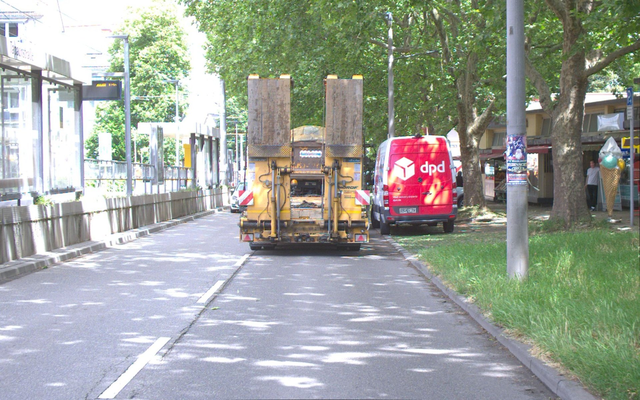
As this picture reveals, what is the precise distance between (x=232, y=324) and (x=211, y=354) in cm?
205

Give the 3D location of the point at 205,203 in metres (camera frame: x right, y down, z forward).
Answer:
(-4.44, 0.31, 45.20)

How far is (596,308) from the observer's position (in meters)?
10.9

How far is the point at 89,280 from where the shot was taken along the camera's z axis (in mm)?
16787

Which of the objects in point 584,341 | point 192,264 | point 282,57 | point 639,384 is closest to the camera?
point 639,384

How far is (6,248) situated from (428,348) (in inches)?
359

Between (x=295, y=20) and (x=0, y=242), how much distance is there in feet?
58.1

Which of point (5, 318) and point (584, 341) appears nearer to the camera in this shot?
point (584, 341)

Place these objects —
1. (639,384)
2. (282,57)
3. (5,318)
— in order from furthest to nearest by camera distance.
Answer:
(282,57) > (5,318) > (639,384)

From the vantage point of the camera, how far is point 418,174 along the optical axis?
29609 millimetres

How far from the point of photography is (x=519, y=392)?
27.5 feet

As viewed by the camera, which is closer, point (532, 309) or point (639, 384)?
point (639, 384)

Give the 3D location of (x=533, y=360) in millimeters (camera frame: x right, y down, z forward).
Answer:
(1745, 1326, 9239)

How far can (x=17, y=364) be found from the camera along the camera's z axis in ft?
30.9

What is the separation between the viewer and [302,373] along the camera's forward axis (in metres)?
9.13

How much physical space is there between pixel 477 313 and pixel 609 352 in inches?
171

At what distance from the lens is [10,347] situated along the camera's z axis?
10266 mm

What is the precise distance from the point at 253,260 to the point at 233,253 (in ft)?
6.05

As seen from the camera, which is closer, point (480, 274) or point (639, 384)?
point (639, 384)

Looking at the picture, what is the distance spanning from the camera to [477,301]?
44.2 feet

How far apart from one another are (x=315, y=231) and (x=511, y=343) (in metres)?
11.9

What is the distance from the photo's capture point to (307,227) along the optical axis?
864 inches

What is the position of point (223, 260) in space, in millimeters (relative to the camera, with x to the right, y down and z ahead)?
(-1760, 1203, 21341)
